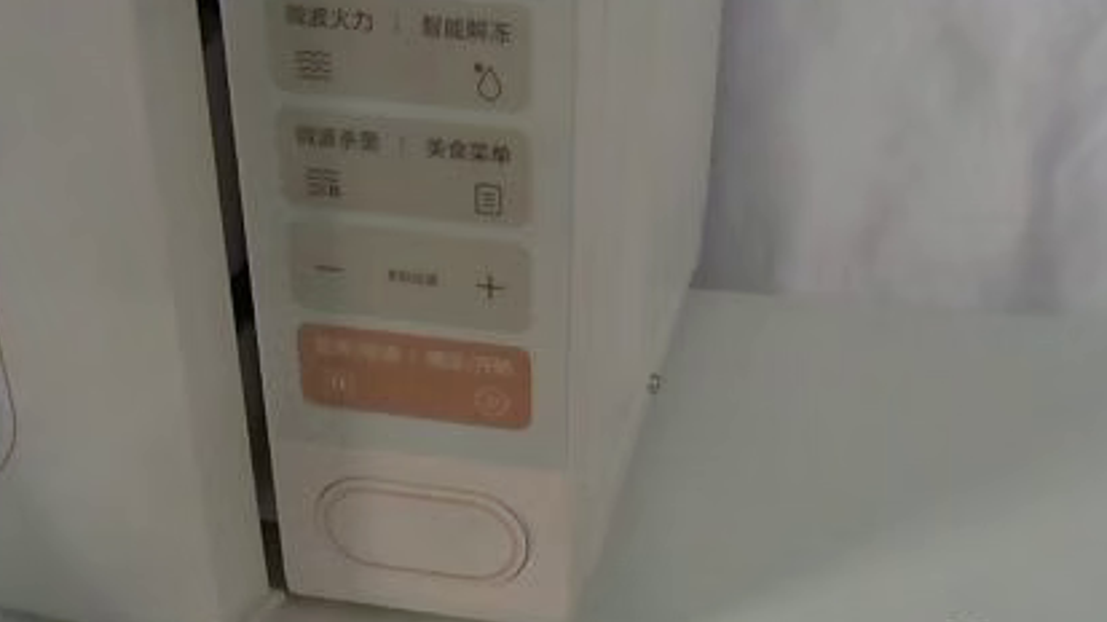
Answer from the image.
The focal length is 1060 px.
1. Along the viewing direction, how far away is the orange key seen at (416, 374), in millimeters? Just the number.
256
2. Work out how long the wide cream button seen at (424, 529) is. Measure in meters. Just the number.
0.055
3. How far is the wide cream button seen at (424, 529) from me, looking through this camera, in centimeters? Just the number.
27.7
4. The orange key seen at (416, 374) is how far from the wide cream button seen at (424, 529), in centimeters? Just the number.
4.7
